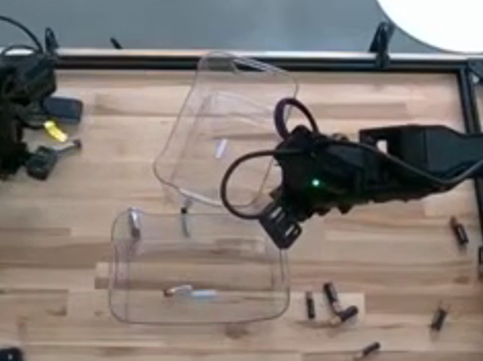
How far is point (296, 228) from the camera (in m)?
0.809
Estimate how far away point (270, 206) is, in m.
0.803
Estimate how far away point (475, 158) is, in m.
0.678
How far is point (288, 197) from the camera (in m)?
0.825
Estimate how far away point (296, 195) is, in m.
0.832
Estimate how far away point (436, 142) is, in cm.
69.2
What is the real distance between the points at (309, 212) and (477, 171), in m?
0.223
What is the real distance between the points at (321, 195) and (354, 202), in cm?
4.6
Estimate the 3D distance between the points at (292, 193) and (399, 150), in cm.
17.0
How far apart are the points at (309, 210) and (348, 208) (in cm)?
5.9
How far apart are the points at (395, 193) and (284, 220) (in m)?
0.152
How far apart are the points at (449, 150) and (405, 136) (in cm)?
4.6
